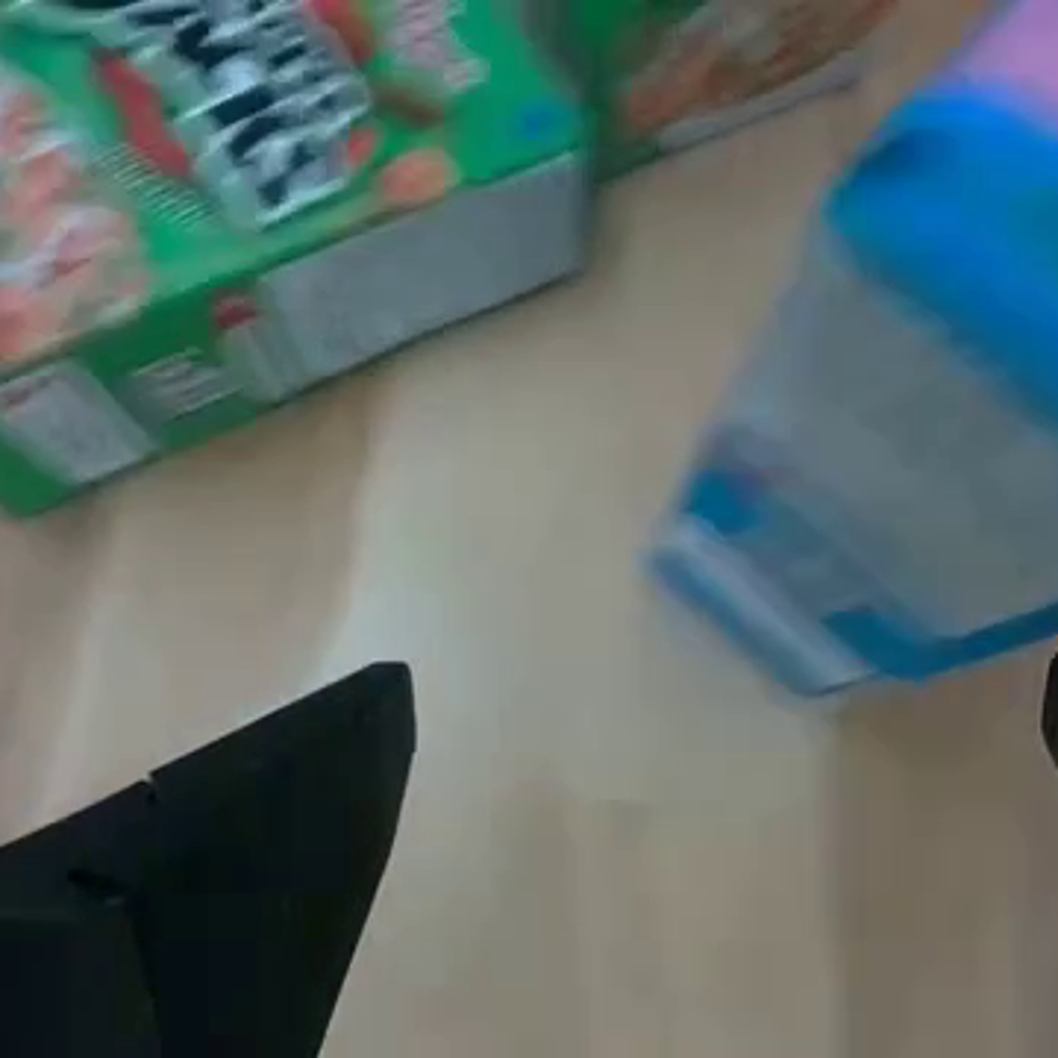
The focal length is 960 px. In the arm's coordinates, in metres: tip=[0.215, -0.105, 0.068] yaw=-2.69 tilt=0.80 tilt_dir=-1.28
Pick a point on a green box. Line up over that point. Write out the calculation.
Green box: pixel (163, 239)
Going straight down, the gripper lands at: (639, 803)
Error right in the image ≈ -0.083 m
Error up in the image ≈ 0.077 m
Image right, in the arm's axes = (cos(yaw), sin(yaw)) = (cos(-2.69), sin(-2.69)) = (-0.900, -0.436)
Image up, in the arm's axes = (-sin(yaw), cos(yaw)) = (0.436, -0.900)
Move = error right × image right + error up × image up = -0.083 × (-0.900, -0.436) + 0.077 × (0.436, -0.900) = (0.108, -0.033) m
Goal = tip + move = (0.215, -0.105) + (0.108, -0.033) = (0.323, -0.138) m
Distance to move = √(0.108² + (-0.033)²) = 0.113 m
Lined up before the move (within 0.02 m)? 0.113 ≥ 0.02, so no
